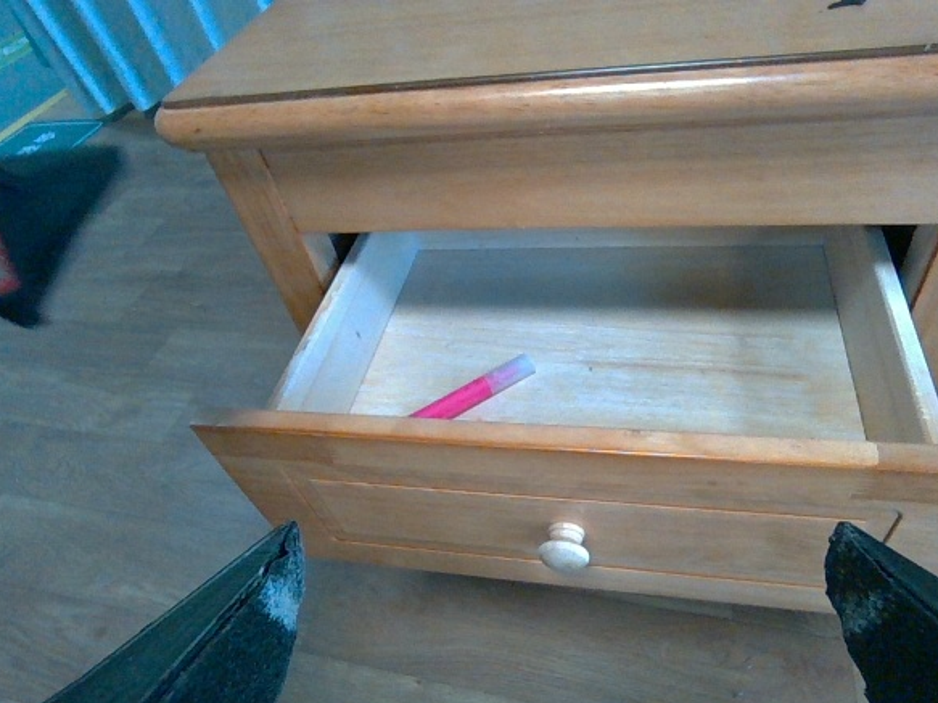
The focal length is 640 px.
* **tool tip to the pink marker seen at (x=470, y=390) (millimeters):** 335
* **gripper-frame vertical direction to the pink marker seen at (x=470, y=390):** down
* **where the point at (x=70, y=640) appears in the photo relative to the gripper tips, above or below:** below
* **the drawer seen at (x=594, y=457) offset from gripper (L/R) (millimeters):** right: 32
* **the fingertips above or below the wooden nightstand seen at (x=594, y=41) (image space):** below
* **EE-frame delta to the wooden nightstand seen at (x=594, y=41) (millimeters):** right: 39 / up: 63 / forward: 293
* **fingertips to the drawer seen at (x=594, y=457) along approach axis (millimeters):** 148
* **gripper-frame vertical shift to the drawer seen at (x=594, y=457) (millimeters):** down: 91
